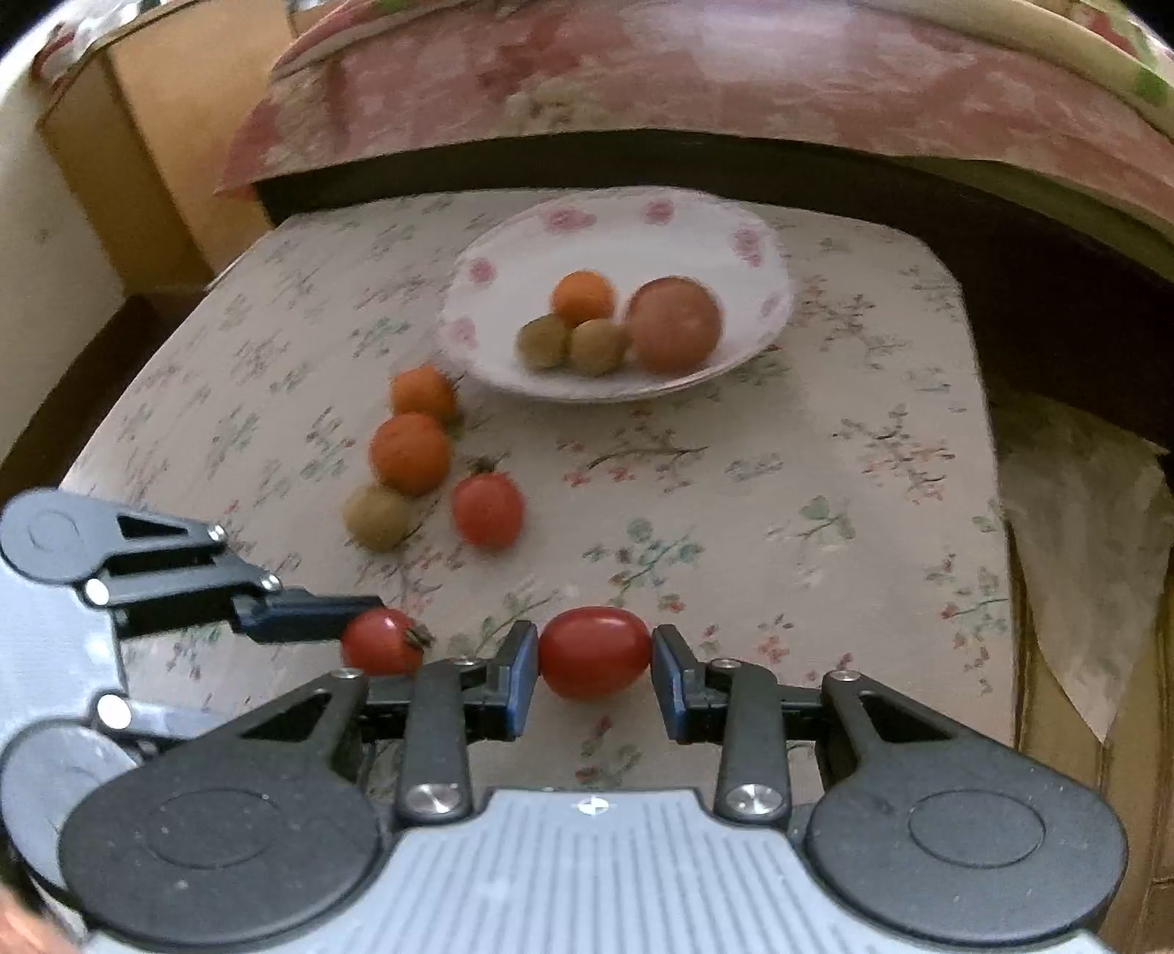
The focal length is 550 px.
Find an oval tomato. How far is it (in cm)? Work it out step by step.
Location: (486, 501)
Endpoints: (466, 479), (512, 544)
Apparent span = sqrt((512 - 466)^2 + (544 - 479)^2) = 80 px
Real span ≈ 3.0 cm
Distance = focal length * real span / apparent span = 550 * 3.0 / 80 = 20.6 cm
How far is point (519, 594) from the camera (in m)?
0.204
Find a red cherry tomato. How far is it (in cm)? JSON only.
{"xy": [593, 650], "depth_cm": 13.4}
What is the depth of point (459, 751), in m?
0.068
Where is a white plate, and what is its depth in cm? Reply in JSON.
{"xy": [633, 236], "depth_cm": 29.8}
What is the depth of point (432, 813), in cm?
5.2
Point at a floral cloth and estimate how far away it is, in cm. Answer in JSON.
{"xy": [805, 511], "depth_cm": 20.3}
